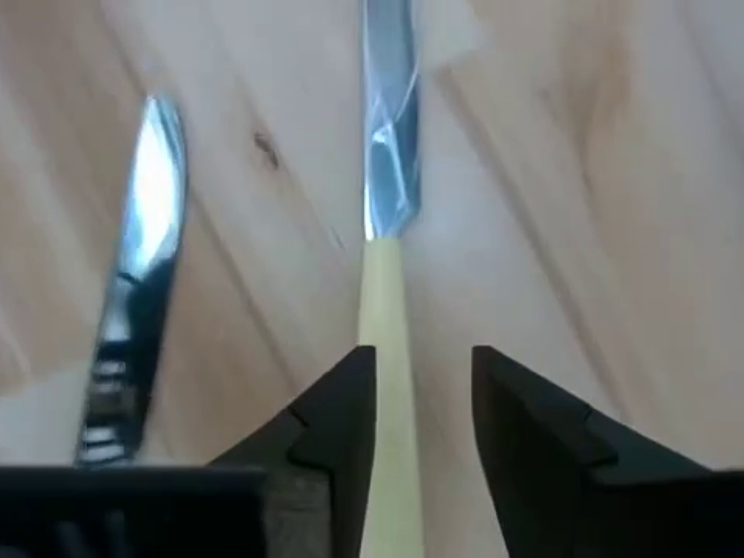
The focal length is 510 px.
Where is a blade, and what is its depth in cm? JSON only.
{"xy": [135, 303], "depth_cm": 14.1}
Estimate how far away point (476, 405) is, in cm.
9.8
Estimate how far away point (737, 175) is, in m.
0.15
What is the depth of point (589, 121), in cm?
14.9
